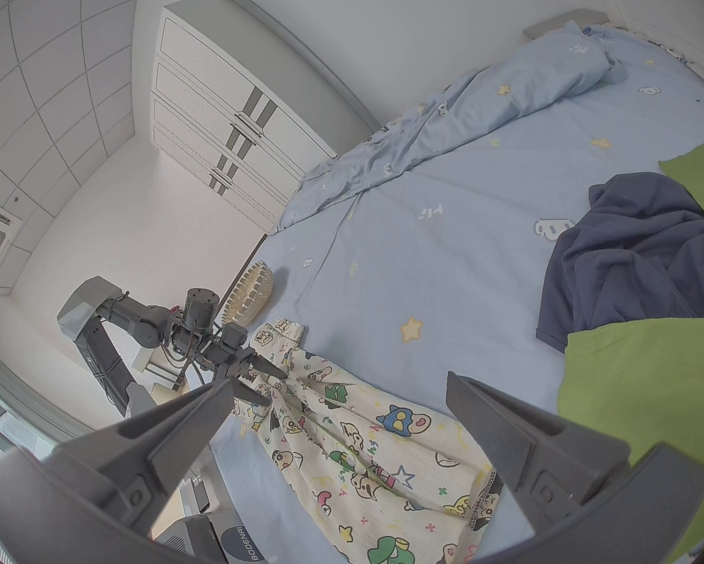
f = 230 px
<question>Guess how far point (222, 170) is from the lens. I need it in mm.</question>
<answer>~1778 millimetres</answer>
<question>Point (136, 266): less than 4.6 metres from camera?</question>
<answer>yes</answer>
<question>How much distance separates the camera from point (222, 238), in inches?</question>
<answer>~122.4 inches</answer>
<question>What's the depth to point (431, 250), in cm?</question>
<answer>~37.5 centimetres</answer>
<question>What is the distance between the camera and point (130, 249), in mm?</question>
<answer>~2259 millimetres</answer>
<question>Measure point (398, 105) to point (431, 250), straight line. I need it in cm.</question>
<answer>~149.9 centimetres</answer>
